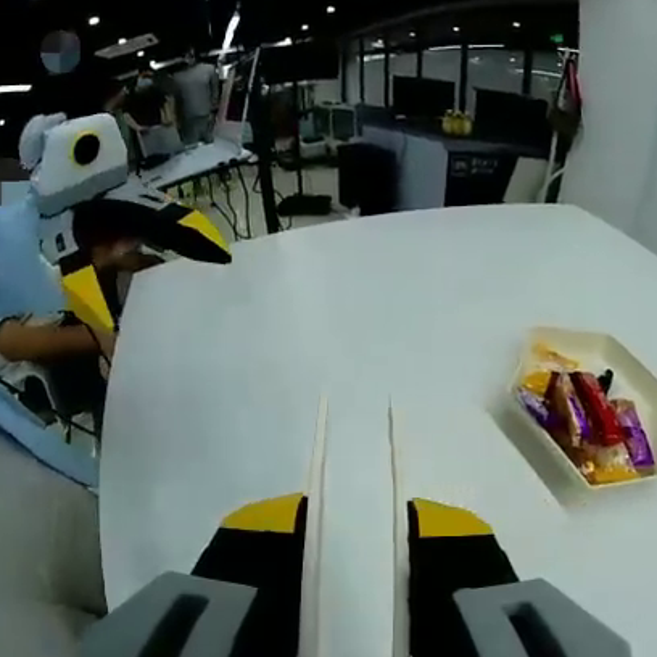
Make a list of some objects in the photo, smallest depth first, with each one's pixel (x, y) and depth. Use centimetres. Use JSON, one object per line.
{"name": "red snack packet", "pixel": [606, 430], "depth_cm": 22.9}
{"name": "purple snack packet", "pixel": [570, 427], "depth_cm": 23.2}
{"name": "purple snack packet", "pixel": [535, 404], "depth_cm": 25.1}
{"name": "orange snack packet", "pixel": [548, 361], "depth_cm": 30.9}
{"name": "black monitor", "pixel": [240, 79], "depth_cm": 58.8}
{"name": "gray desk", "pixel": [202, 160], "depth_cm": 67.8}
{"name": "black monitor", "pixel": [306, 60], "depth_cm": 187.0}
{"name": "gray desk", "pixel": [435, 169], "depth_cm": 198.3}
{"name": "black monitor", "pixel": [413, 97], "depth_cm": 225.0}
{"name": "black monitor", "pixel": [499, 116], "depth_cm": 263.4}

